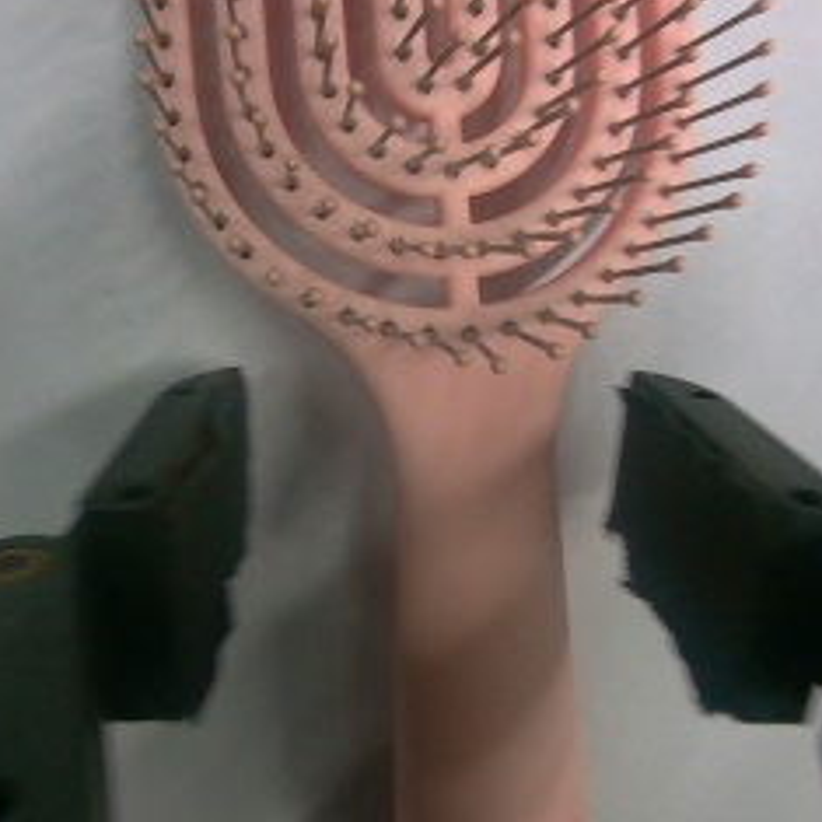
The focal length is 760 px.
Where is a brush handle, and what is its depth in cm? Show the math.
Position in the image: (491, 760)
Edges: (396, 595), (564, 587)
Apparent size = sqrt((564 - 396)^2 + (595 - 587)^2) = 168 px
True size ≈ 1.9 cm
Depth = focal length * true size / apparent size = 760 * 1.9 / 168 = 8.6 cm
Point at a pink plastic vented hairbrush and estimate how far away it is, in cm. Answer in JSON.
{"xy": [438, 159], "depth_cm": 9.7}
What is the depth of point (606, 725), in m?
0.12
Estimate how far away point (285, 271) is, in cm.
9.7
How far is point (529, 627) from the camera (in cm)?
8.6
